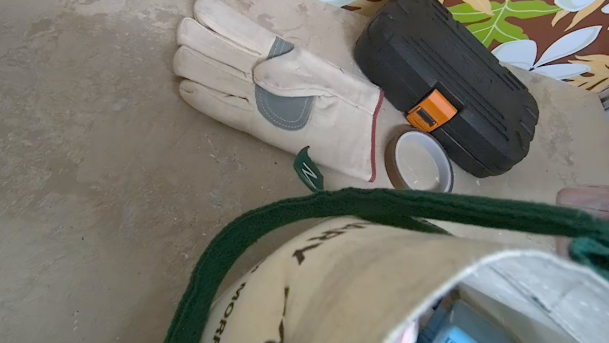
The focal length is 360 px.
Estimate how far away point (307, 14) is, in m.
0.476
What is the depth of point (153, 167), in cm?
32.3
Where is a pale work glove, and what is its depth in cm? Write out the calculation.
Position in the image: (257, 82)
Endpoints: (177, 38), (373, 145)
Span in pixels = sqrt((373 - 177)**2 + (145 - 38)**2) = 223 px
Real span ~ 24.2 cm
Distance = focal length * real span / span in pixels = 360 * 24.2 / 223 = 39.1 cm
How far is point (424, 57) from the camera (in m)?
0.429
